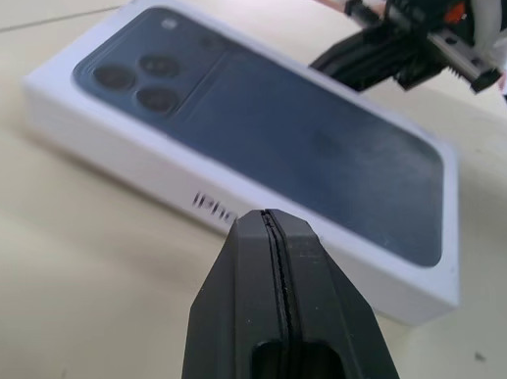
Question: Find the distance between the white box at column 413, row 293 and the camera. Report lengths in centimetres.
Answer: Approx. 13.1 cm

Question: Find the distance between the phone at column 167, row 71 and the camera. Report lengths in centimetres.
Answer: Approx. 15.6 cm

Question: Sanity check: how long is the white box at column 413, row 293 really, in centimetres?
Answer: Approx. 17.0 cm

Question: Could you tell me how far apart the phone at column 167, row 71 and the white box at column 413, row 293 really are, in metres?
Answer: Approx. 0.124 m

